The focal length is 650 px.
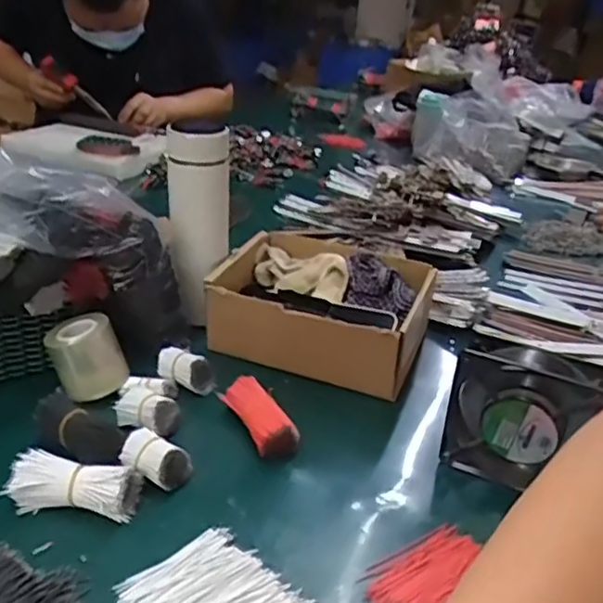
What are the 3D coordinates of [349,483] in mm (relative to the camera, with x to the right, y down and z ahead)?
(40, 154, 544)

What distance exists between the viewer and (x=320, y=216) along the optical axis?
0.98m

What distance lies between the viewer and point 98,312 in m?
0.63

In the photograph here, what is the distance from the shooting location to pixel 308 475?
54.8 cm

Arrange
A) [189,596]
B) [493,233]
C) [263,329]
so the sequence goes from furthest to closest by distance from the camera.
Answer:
[493,233] → [263,329] → [189,596]

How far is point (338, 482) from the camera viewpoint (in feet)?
1.79

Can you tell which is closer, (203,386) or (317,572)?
(317,572)

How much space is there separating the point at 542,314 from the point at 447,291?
0.374ft

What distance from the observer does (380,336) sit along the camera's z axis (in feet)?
2.01

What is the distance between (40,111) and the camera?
1.60 metres

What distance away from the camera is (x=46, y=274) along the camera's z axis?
0.60m

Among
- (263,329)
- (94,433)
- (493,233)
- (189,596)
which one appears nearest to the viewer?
(189,596)

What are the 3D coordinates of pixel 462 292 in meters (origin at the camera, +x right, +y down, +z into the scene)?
(0.198, -0.011, 0.793)

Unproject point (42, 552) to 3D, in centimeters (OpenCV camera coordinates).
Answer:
(-18.4, 17.8, 45.9)

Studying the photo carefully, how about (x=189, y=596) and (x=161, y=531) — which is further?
(x=161, y=531)

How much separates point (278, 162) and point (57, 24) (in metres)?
0.58

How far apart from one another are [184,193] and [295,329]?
18.5 centimetres

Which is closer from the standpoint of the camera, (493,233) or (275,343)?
(275,343)

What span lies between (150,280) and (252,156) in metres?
0.84

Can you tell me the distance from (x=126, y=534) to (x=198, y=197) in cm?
34.7

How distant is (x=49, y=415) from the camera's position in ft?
1.81

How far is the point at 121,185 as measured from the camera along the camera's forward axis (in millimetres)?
1186

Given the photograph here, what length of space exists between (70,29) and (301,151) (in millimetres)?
574
